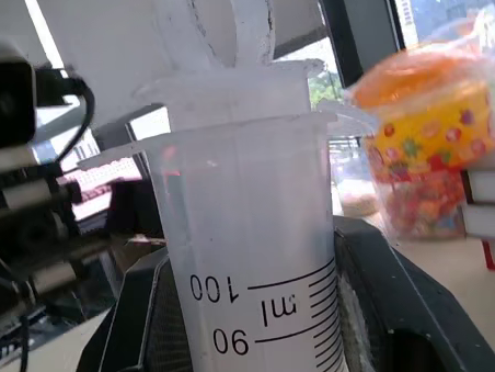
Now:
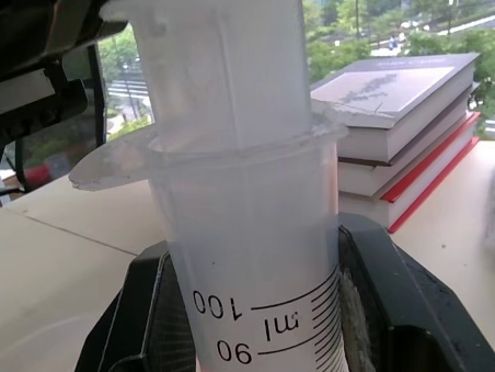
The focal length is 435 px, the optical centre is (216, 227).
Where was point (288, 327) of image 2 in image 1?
moved
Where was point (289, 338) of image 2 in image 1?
moved
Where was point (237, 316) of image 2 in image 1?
moved
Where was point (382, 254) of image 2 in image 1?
on the gripper
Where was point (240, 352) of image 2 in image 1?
moved
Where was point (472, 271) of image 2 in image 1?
out of view
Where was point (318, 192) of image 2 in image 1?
moved
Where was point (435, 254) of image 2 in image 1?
out of view
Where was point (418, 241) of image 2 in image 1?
out of view
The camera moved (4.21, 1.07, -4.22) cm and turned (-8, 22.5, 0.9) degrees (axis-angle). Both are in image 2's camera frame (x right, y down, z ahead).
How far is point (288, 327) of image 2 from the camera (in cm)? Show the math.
Match in image 1: it moved, so can't triangulate
Estimated depth ≈ 7.7 cm
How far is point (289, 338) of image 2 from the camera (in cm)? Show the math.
Match in image 1: it moved, so can't triangulate
Estimated depth ≈ 7.8 cm
